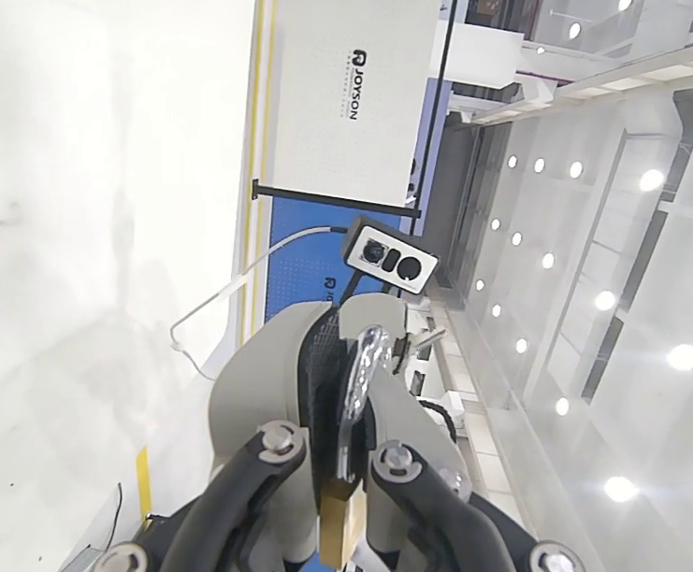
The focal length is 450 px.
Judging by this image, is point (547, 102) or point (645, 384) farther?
point (547, 102)

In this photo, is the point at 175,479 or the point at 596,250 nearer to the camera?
the point at 175,479

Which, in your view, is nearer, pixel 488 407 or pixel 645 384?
pixel 645 384

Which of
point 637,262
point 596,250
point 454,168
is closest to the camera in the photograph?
point 637,262

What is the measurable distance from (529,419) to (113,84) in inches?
270.72

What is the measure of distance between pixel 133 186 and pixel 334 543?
0.340m

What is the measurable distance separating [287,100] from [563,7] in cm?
524.0

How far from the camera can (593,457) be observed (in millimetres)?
5063

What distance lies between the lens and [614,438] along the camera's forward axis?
189.72 inches

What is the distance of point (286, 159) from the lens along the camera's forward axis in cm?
316.2

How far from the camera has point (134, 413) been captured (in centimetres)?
43.8

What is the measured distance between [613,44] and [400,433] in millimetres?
6784

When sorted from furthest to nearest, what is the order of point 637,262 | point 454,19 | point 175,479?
point 637,262 > point 454,19 > point 175,479

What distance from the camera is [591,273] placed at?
18.899ft

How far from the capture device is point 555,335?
6.130 meters

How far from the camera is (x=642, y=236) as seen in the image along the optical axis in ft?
16.743

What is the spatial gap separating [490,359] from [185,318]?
7264 mm

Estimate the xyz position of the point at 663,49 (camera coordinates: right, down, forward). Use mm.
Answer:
(3193, -2395, 4610)

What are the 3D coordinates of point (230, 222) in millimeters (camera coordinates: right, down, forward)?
(-167, -90, 660)

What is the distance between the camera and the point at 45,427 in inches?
11.66

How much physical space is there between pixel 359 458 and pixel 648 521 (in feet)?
18.822

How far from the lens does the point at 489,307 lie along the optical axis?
756.5 centimetres

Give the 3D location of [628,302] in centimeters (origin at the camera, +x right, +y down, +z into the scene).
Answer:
(334.9, 18.4, 521.7)
